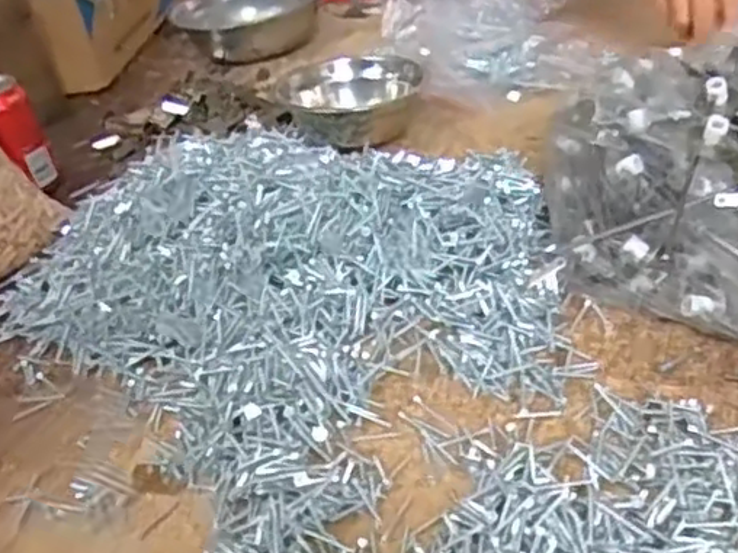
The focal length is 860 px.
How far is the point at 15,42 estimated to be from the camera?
108.0cm

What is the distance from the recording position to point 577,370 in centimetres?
55.6

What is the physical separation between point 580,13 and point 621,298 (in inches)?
25.34

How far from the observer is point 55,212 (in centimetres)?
83.0

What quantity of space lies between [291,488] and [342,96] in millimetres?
535

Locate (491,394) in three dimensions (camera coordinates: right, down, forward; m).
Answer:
(0.080, 0.076, 0.554)

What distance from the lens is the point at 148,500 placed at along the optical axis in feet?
1.744

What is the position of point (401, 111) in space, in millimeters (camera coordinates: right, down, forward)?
(33, -167, 871)

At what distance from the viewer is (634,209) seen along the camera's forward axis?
0.630 metres

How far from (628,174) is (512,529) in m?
0.313

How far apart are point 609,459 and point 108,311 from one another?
38.1cm

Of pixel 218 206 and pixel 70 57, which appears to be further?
pixel 70 57

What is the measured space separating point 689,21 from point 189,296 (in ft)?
1.796

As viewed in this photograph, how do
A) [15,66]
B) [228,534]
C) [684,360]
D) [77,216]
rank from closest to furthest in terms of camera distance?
[228,534]
[684,360]
[77,216]
[15,66]

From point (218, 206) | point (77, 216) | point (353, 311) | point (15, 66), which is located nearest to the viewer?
point (353, 311)

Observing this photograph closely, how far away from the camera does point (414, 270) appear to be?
657 mm

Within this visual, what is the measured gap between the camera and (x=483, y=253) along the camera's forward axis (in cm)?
65.4

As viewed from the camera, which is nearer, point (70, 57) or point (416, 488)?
point (416, 488)

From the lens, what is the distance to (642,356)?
0.569 m

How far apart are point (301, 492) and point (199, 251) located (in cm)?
24.6

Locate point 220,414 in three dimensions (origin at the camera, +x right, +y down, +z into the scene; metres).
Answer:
(-0.096, 0.090, 0.558)

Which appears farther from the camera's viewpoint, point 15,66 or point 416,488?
point 15,66

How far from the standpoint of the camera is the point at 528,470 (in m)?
0.479
